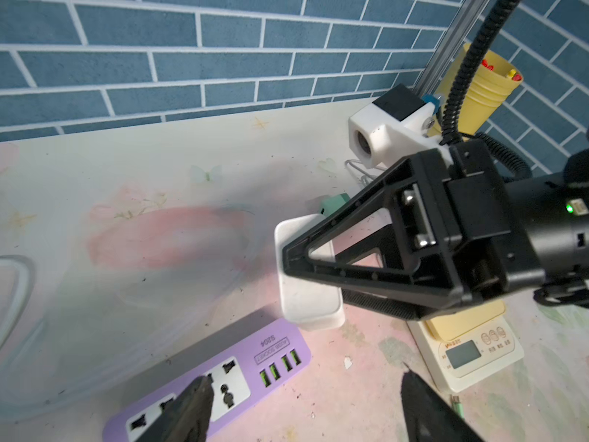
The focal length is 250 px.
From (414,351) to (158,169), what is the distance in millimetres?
387

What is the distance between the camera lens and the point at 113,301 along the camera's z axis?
0.242 meters

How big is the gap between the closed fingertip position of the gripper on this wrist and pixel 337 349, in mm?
191

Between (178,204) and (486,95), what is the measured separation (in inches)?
20.39

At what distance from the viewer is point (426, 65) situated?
0.622m

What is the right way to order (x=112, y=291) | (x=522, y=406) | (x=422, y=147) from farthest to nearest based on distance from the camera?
(x=522, y=406) > (x=112, y=291) > (x=422, y=147)

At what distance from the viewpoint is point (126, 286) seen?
25.2 cm

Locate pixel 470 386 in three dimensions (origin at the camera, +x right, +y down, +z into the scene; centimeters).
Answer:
(20.7, 18.2, 26.9)

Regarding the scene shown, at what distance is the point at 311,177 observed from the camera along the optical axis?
399 mm

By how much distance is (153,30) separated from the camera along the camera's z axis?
1.046 feet

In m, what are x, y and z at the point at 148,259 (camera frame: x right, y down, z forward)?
(-0.156, 0.040, 0.272)

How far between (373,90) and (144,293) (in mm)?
594

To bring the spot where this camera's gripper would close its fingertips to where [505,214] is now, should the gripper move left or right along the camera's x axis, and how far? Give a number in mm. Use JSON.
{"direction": "right", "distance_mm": 88}

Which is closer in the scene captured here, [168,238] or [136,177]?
[168,238]

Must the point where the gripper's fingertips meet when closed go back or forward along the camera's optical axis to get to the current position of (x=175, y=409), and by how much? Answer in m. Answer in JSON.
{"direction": "back", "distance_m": 0.019}

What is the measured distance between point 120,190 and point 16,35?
0.513 feet

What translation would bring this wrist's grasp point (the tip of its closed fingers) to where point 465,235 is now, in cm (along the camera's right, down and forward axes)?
(7.1, -5.0, 1.4)

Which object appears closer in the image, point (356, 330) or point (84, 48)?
point (356, 330)

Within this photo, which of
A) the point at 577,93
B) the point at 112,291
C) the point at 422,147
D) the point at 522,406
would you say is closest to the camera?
the point at 422,147

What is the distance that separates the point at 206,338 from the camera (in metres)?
0.241

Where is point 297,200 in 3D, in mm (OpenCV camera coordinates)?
(6, -26, 365)

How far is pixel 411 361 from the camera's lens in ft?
0.888

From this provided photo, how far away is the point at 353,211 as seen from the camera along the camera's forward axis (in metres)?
0.131

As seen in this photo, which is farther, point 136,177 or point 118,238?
point 136,177

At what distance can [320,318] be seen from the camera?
141mm

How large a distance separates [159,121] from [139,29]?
11.2cm

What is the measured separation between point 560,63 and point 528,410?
1.868 ft
